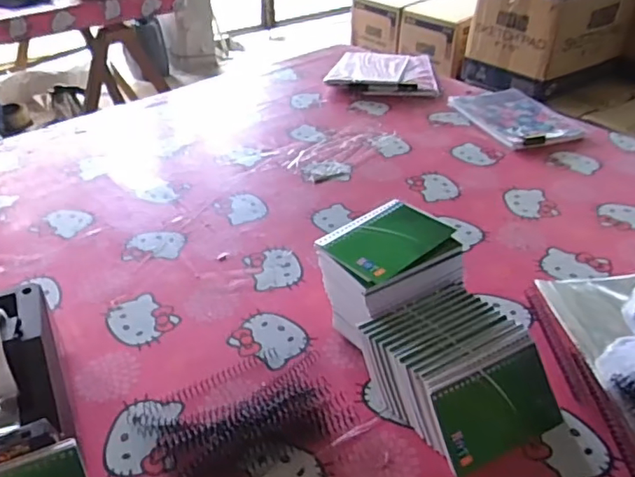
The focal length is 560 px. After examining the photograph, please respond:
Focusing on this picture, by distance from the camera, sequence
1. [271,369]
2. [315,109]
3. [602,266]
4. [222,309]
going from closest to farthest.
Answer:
[271,369] → [222,309] → [602,266] → [315,109]

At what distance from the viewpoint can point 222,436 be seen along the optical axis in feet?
1.668

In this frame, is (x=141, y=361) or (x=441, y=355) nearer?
(x=441, y=355)

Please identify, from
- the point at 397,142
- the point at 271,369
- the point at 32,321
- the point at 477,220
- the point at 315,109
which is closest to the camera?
the point at 32,321

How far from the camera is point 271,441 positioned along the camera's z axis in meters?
0.508

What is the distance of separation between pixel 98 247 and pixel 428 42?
1.897 m

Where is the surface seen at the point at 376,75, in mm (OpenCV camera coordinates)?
(125, -354, 1235)

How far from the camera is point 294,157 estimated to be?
0.964 meters

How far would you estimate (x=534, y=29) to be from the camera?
1.870 m

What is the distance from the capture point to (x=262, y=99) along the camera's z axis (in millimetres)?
1171

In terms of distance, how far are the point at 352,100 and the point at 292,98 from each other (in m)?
0.123

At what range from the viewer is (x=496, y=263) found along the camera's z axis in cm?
73.3

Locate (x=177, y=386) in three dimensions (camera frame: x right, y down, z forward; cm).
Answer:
(-14.6, 15.3, 56.3)

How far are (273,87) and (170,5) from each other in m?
0.953

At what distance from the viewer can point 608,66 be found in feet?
6.764

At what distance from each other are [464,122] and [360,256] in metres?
0.609

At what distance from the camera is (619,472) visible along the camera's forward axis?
50.6 cm

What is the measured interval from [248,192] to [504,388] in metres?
0.493

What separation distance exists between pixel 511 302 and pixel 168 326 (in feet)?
1.321

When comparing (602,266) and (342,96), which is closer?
(602,266)

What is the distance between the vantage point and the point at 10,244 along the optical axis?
74.9cm

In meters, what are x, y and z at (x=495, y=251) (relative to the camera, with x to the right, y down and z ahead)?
(0.231, 0.017, 0.751)

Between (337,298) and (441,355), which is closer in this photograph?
(441,355)
